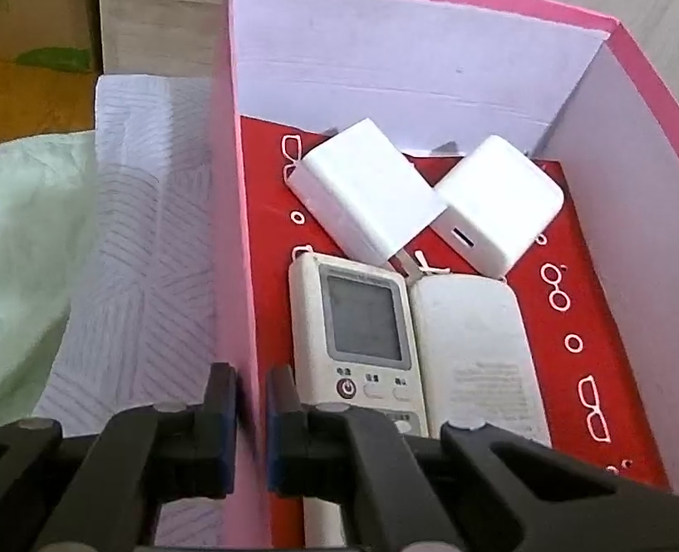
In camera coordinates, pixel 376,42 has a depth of 28.5 centimetres.
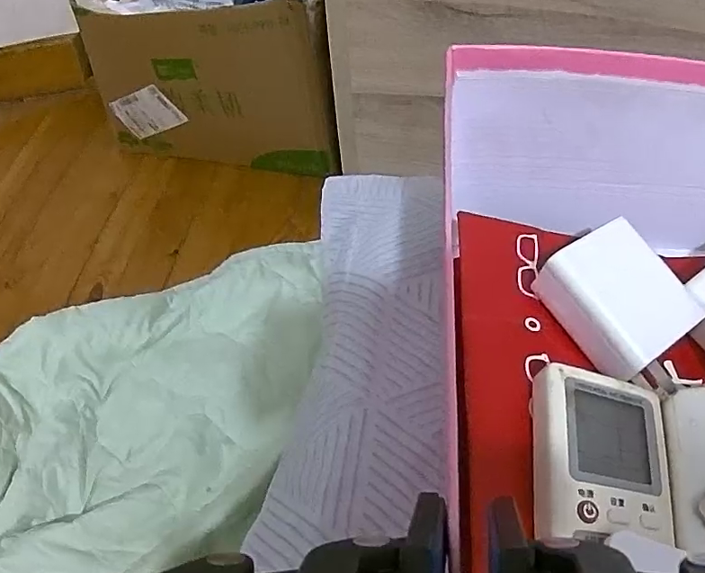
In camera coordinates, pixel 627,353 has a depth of 24.0 centimetres.
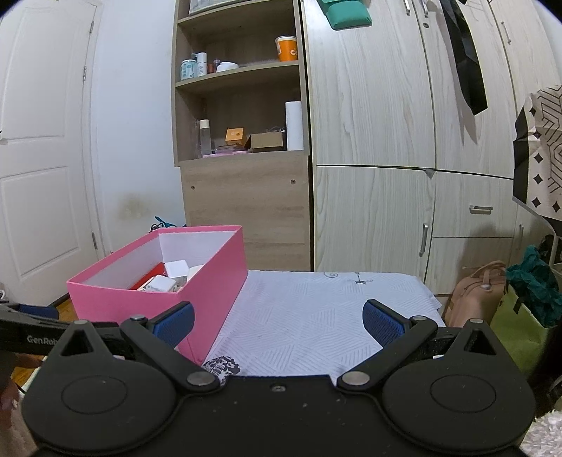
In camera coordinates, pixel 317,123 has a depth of 71.9 centimetres.
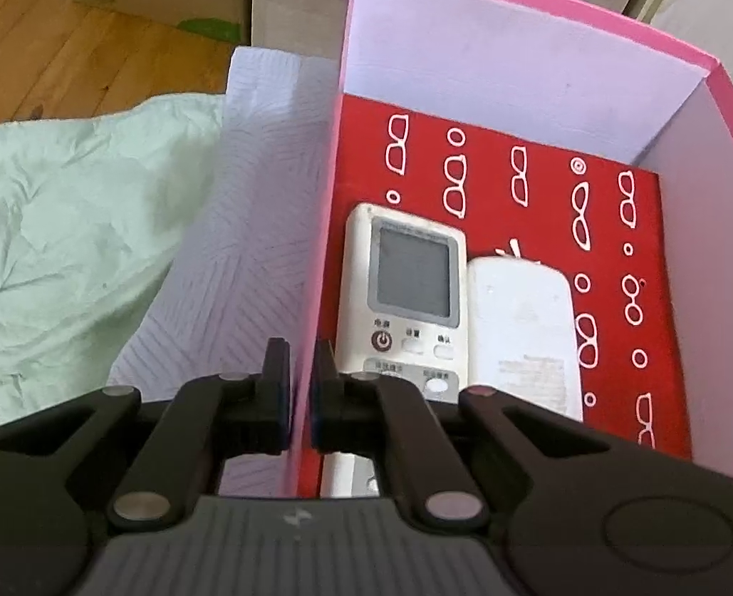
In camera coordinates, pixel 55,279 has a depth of 54.0 centimetres.
